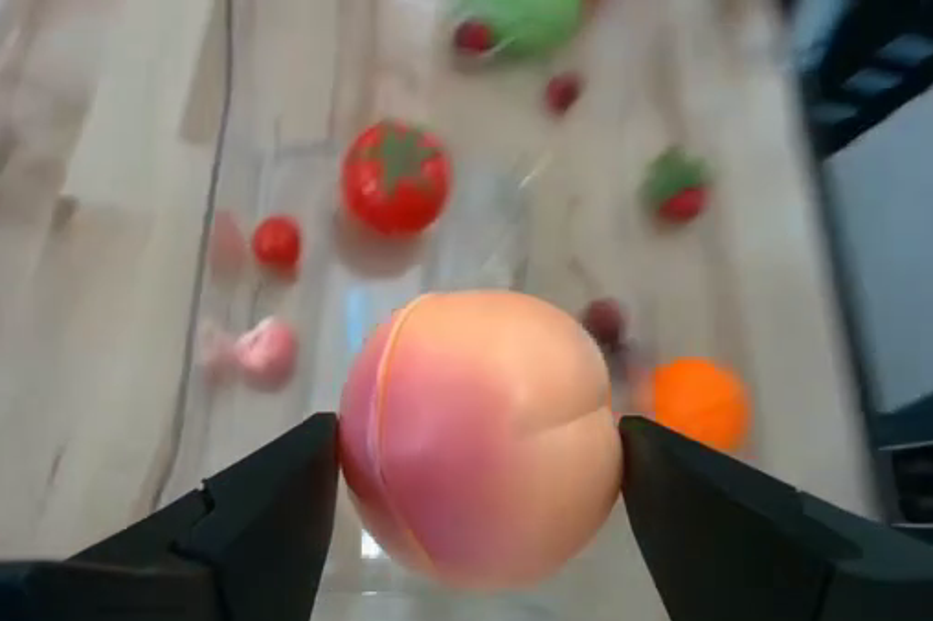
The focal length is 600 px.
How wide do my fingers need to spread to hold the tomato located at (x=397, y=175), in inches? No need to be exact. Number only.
2
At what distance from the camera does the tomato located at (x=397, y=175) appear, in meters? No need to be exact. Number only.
0.28
